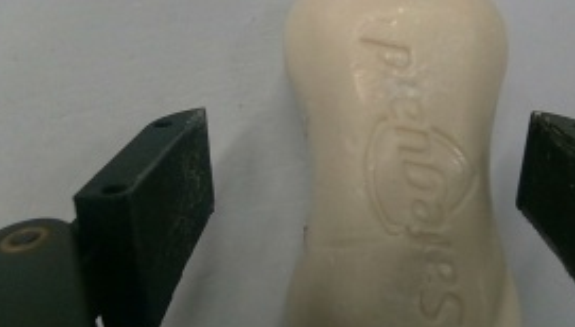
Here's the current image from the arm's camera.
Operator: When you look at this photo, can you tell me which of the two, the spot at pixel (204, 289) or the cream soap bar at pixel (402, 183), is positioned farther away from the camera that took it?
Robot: spot at pixel (204, 289)
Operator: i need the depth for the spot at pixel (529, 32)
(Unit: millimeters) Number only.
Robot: 122
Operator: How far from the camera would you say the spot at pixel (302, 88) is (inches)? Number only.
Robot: 4.0
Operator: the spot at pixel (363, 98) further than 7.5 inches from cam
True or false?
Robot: False
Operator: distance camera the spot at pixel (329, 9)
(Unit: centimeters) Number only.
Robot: 9.6
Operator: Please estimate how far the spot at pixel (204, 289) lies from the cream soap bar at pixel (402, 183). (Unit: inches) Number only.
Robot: 2.4
